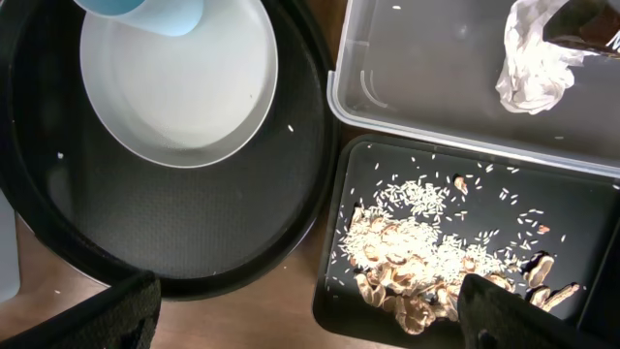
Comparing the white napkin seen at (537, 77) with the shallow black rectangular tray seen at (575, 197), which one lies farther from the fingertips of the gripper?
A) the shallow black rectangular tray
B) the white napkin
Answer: A
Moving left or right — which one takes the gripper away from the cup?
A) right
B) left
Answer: A
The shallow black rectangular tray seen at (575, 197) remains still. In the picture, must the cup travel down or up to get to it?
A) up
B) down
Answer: B
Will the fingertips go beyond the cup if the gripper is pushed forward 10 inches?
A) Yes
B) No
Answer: A
